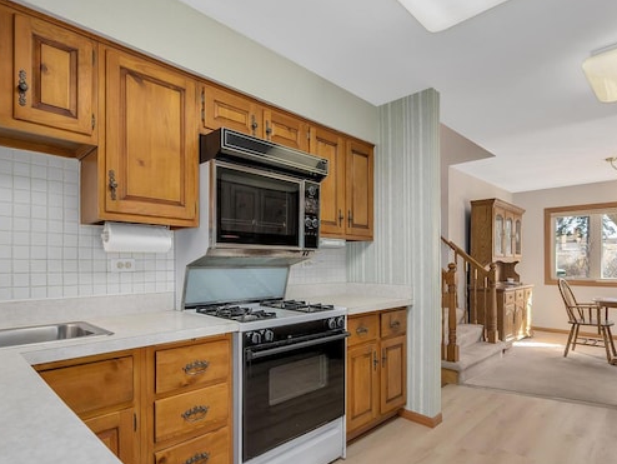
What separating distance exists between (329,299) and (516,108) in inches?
88.7

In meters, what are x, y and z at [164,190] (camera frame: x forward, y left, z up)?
(2.02, 0.72, 0.20)

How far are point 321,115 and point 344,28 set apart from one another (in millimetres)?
645

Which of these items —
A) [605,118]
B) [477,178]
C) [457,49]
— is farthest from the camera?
[477,178]

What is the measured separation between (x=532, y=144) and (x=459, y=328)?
232 centimetres

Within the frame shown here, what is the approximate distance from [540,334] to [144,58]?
23.6ft

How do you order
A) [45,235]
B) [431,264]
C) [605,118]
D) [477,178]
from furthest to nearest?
1. [477,178]
2. [605,118]
3. [431,264]
4. [45,235]

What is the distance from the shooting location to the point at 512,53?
2562 mm

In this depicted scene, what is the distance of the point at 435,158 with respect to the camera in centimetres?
305

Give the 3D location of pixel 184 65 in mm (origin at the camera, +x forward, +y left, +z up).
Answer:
(2082, 633, 842)

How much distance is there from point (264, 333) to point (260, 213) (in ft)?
2.30

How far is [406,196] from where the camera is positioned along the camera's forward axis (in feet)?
10.3

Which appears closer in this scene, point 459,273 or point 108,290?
point 108,290

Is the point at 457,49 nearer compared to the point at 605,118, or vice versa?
the point at 457,49

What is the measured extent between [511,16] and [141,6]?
6.17ft

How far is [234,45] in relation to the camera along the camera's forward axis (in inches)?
91.3

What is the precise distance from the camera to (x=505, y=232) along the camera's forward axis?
20.1 ft

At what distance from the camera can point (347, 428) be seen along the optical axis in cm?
253

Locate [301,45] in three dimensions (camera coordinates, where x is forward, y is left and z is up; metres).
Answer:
(2.49, 0.04, 1.12)

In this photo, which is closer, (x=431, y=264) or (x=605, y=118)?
(x=431, y=264)

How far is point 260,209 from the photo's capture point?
2.31 m

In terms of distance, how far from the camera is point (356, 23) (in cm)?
225

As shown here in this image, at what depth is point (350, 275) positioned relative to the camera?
3480 millimetres
